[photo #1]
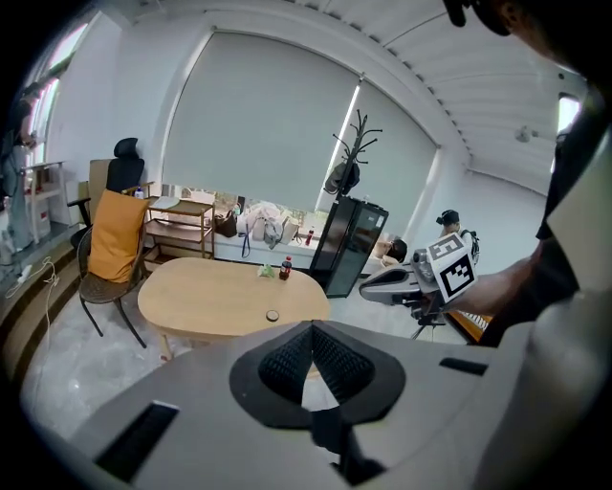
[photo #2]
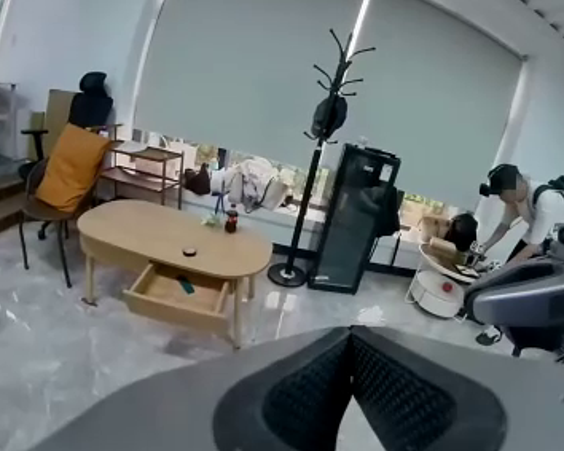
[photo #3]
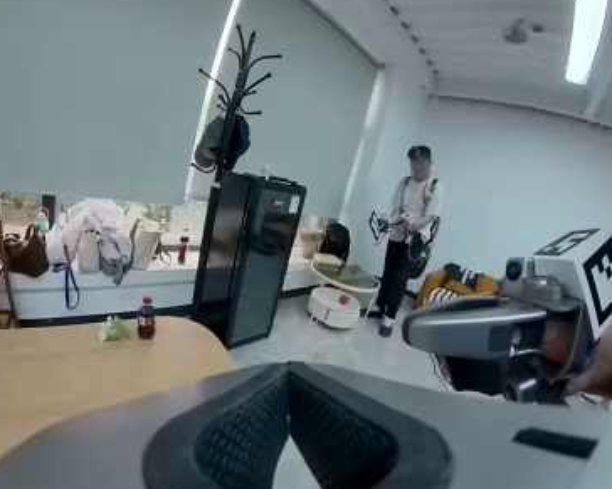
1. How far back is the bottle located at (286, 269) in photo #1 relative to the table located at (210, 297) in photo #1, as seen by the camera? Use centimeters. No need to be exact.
26
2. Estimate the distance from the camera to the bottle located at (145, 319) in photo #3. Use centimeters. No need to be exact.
74
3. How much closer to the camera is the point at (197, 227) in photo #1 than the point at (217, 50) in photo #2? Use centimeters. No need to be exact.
60
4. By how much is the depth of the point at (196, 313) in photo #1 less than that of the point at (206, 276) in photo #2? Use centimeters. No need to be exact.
62
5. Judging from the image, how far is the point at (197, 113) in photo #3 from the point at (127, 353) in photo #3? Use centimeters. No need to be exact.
140
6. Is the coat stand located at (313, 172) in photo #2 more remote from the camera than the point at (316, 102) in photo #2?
no
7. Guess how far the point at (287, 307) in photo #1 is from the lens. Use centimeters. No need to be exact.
70
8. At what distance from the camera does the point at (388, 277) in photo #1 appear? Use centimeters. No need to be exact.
26
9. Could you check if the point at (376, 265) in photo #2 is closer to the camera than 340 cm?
yes
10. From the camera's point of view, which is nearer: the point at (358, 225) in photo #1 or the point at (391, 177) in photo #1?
point at (358, 225) in photo #1
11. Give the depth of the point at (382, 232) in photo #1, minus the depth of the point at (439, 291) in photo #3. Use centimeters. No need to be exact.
-54
